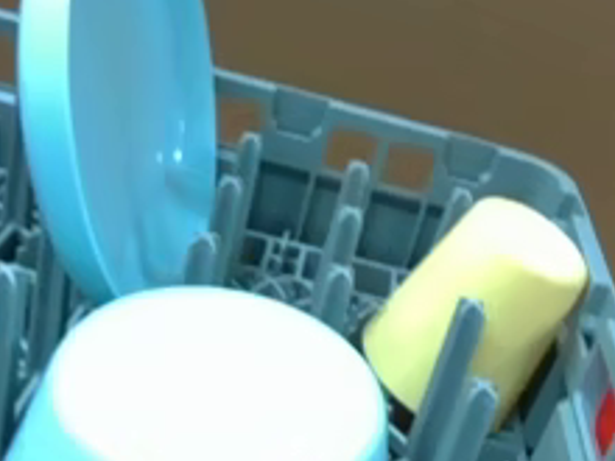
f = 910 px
(1) How far does the plate near column 113, row 54 sit from the point at column 429, row 294?
A: 46.0 inches
B: 6.6 inches
C: 12.6 inches
D: 24.1 inches
Solution: B: 6.6 inches
(2) camera to the plate near column 113, row 54 distance pls
A: 9.2 inches
B: 26.5 inches
C: 15.6 inches
Solution: C: 15.6 inches
(3) which one is more distant the point at column 48, row 149 or the point at column 543, row 62
A: the point at column 48, row 149
B: the point at column 543, row 62
Solution: B: the point at column 543, row 62
(4) From the camera, how far is the point at column 107, row 202?
A: 14.6 inches
B: 7.5 inches
C: 28.5 inches
Solution: A: 14.6 inches
(5) camera distance: the point at column 183, row 305 less than the point at column 429, row 294?
A: No
B: Yes
Solution: B: Yes
(6) Please give distance of the point at column 227, row 23 from the point at column 183, row 305.
A: 7.6 inches
B: 13.6 inches
C: 4.3 inches
D: 2.4 inches
Solution: B: 13.6 inches
(7) Give me the depth of the point at column 227, row 23.
A: 23.7 inches
B: 35.4 inches
Solution: A: 23.7 inches
